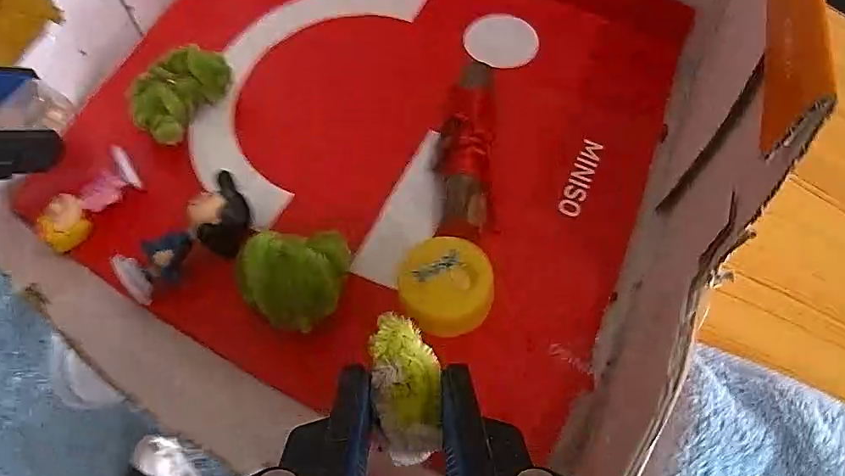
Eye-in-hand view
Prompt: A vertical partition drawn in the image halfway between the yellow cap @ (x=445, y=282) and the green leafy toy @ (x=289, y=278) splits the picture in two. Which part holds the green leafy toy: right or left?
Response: left

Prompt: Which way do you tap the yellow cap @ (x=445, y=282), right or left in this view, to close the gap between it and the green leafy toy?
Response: left

